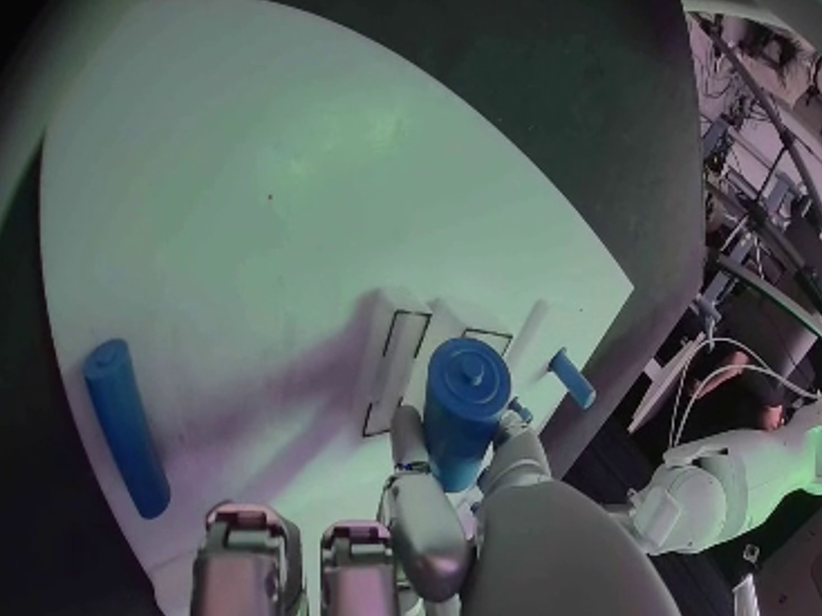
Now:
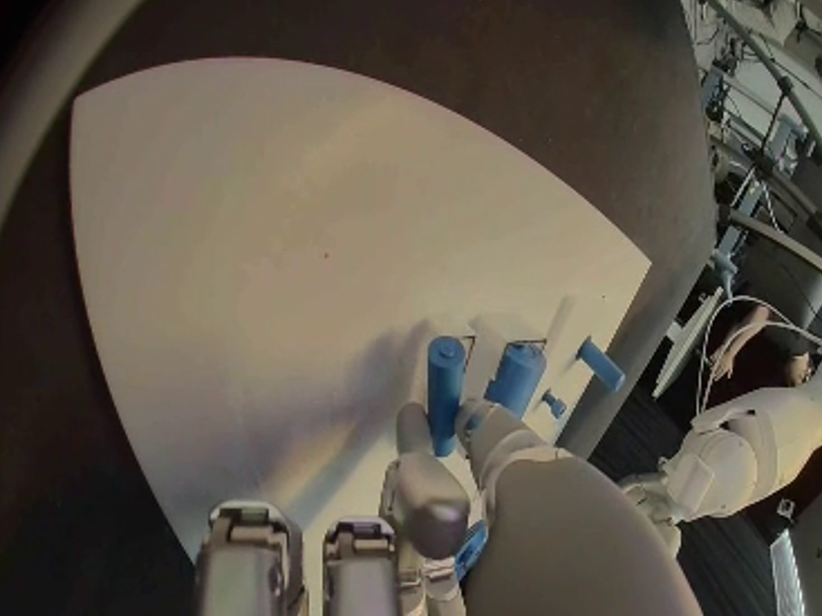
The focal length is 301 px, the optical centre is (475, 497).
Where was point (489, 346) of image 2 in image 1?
[446, 328]
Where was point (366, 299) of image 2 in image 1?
[318, 254]
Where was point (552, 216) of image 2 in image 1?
[530, 209]
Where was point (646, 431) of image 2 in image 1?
[618, 463]
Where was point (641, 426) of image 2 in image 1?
[613, 458]
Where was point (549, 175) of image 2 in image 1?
[530, 166]
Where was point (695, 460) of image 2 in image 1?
[664, 494]
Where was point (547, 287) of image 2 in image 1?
[520, 286]
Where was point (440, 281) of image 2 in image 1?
[401, 251]
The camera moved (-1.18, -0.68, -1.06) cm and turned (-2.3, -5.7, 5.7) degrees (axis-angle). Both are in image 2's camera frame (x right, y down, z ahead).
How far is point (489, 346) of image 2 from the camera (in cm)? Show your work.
Same point in image 1: (446, 328)
Lens distortion: too large to triangulate
Estimated depth ≈ 13.3 cm
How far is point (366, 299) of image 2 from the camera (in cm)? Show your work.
Same point in image 1: (318, 254)
Lens distortion: too large to triangulate
Estimated depth ≈ 9.2 cm
